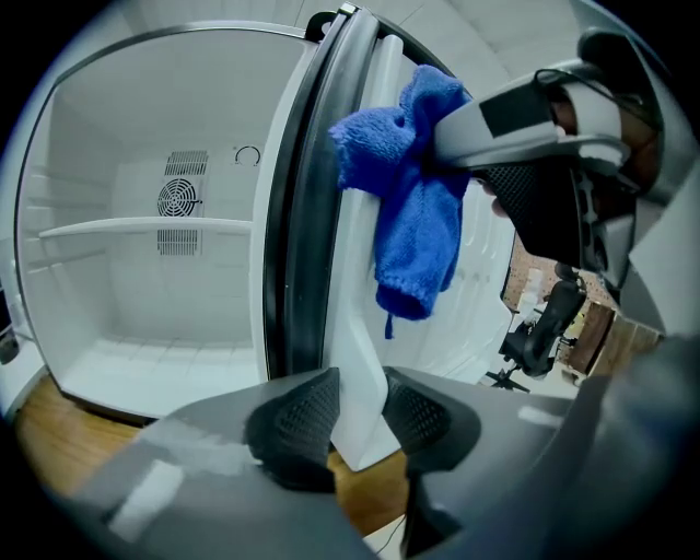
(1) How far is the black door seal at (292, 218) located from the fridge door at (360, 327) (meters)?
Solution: 0.077
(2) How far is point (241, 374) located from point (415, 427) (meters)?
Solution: 0.248
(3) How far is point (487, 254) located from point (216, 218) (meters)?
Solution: 0.464
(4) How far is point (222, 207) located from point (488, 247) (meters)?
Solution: 0.454
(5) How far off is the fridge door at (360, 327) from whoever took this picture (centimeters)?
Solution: 10.2
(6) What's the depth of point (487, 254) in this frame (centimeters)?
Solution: 21.7
